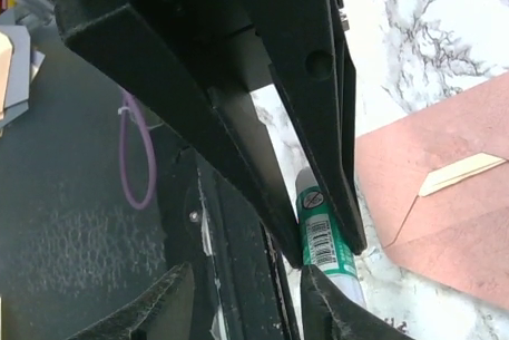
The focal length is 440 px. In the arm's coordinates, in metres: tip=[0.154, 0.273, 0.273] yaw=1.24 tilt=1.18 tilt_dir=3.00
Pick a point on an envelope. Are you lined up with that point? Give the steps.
Envelope: pixel (488, 235)
Going straight down, the gripper lands at: (392, 311)
Error right in the image ≈ 0.083 m
Error up in the image ≈ 0.055 m
Image right, in the arm's axes = (cos(yaw), sin(yaw)) = (cos(1.24), sin(1.24)) = (0.325, 0.946)
Image up, in the arm's axes = (-sin(yaw), cos(yaw)) = (-0.946, 0.325)
Move = error right × image right + error up × image up = 0.083 × (0.325, 0.946) + 0.055 × (-0.946, 0.325) = (-0.025, 0.096) m
Goal = tip + move = (0.154, 0.273) + (-0.025, 0.096) = (0.129, 0.369) m
Distance to move = √((-0.025)² + 0.096²) = 0.099 m
Lined up (within 0.02 m)? 0.099 ≥ 0.02, so no
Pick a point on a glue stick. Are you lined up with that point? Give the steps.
Glue stick: pixel (328, 252)
Going straight down, the gripper lands at: (392, 311)
Error right in the image ≈ 0.024 m (as if seen from straight overhead; perspective puts the point's pixel left of the landing spot)
Error up in the image ≈ 0.007 m
Image right, in the arm's axes = (cos(yaw), sin(yaw)) = (cos(1.24), sin(1.24)) = (0.325, 0.946)
Image up, in the arm's axes = (-sin(yaw), cos(yaw)) = (-0.946, 0.325)
Move = error right × image right + error up × image up = 0.024 × (0.325, 0.946) + 0.007 × (-0.946, 0.325) = (0.001, 0.025) m
Goal = tip + move = (0.154, 0.273) + (0.001, 0.025) = (0.155, 0.298) m
Distance to move = √(0.001² + 0.025²) = 0.025 m
Lined up (within 0.02 m)? 0.025 ≥ 0.02, so no
